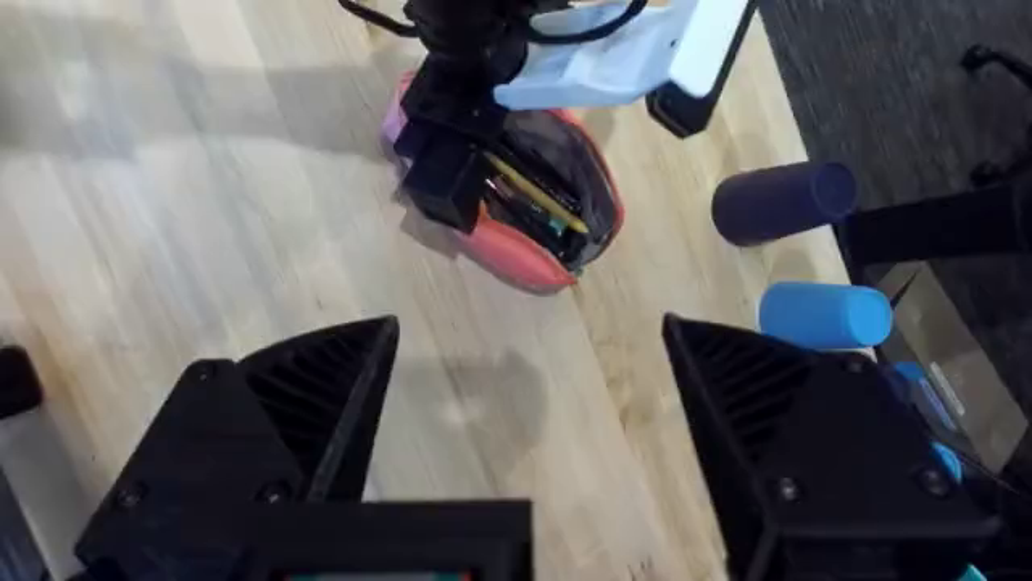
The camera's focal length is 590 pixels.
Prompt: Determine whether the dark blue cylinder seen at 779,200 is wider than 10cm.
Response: No

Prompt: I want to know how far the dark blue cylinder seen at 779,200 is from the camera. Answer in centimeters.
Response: 52.4cm

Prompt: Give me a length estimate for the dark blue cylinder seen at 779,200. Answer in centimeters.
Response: 13.3cm

